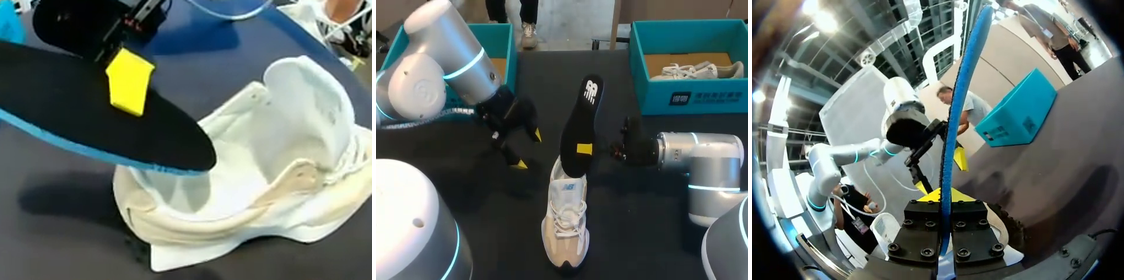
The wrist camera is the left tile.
1. I wonder if the insole at (47, 103) is further away from the camera than the sneaker at (269, 164).
nope
2. What depth does the camera see the point at (21, 241) at?
It's about 23.2 cm away.
3. Can you measure the point at (5, 176) to the sneaker at (269, 164)?
Roughly 32.9 cm in a straight line.
4. Where along the depth axis is the point at (85, 243), counting from the camera?
23.2 cm.
